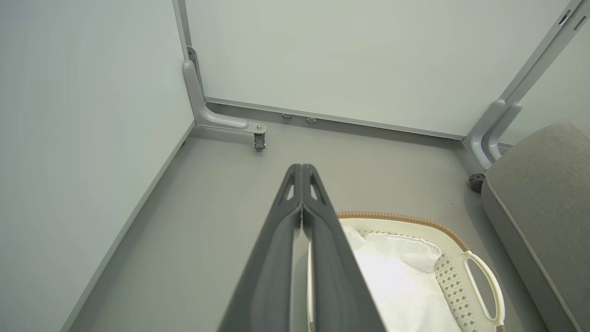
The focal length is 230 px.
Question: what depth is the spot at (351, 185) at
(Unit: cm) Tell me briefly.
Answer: The spot at (351, 185) is at a depth of 65.9 cm.

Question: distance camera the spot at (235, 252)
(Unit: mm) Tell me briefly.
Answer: The spot at (235, 252) appears at a camera distance of 485 mm.

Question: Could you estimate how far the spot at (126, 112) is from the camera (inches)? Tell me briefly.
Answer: The spot at (126, 112) appears at a camera distance of 14.6 in.

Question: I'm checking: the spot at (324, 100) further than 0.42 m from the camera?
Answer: yes

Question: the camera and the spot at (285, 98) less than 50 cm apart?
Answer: no

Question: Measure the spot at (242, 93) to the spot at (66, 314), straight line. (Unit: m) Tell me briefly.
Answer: The distance of the spot at (242, 93) from the spot at (66, 314) is about 0.627 m.

